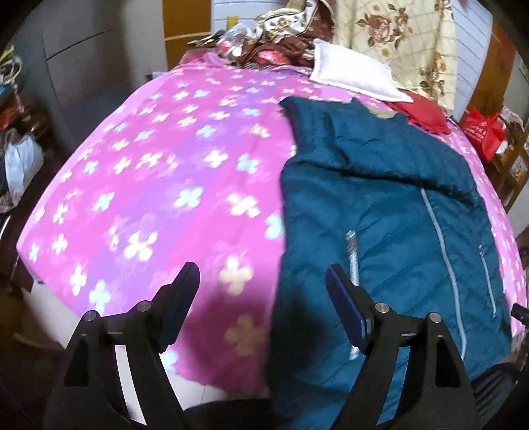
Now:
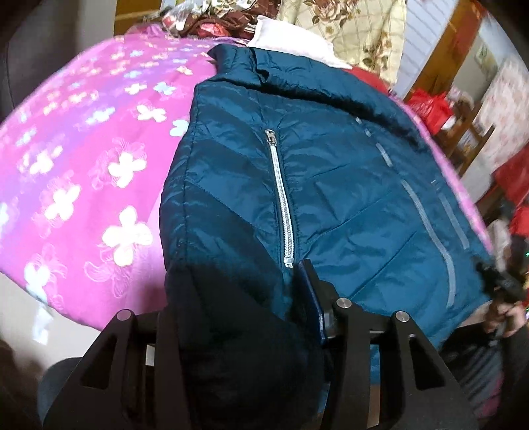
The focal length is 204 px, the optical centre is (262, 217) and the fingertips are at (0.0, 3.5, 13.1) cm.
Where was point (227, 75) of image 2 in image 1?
[309, 157]
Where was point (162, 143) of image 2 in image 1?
[263, 249]
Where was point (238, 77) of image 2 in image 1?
[319, 159]
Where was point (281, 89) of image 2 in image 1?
[359, 173]
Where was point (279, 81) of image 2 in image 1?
[358, 167]
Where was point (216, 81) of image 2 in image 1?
[300, 164]
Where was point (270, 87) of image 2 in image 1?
[350, 172]
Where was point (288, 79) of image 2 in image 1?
[366, 163]
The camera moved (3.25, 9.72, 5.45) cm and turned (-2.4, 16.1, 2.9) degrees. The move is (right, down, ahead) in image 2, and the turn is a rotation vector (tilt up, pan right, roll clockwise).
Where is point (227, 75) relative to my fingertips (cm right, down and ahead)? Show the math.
Match in image 1: (309, 157)
Lens distortion: too large to triangulate
Depth by eye ≈ 23.4 cm
Right of the camera ≈ -4.9 cm
Down from the camera ≈ -19.9 cm
Offset = (right, down, depth) - fingertips = (-4.9, -19.9, 23.4) - (0.0, 3.5, 13.1) = (-4.9, -23.4, 10.3) cm
Between the fingers? no
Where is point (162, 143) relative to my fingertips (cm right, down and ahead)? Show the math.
Match in image 1: (263, 249)
Lens distortion: too large to triangulate
Depth by eye ≈ 17.0 cm
Right of the camera ≈ -9.5 cm
Down from the camera ≈ -7.1 cm
Offset = (right, down, depth) - fingertips = (-9.5, -7.1, 17.0) - (0.0, 3.5, 13.1) = (-9.5, -10.6, 3.9) cm
Between the fingers? no
